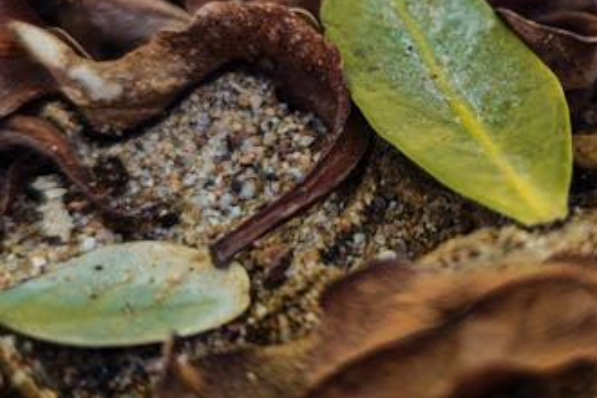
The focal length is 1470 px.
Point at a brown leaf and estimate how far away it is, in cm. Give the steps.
Location: (203, 56)
Endpoints: (11, 28), (366, 132)
Span in pixels = sqrt((366 - 11)**2 + (132 - 28)**2) = 370 px
Actual span ~ 3.4 cm
Depth = focal length * actual span / span in pixels = 1470 * 3.4 / 370 = 13.5 cm
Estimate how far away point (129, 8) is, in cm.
14.6
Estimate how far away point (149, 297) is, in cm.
12.4
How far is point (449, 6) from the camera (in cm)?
13.8
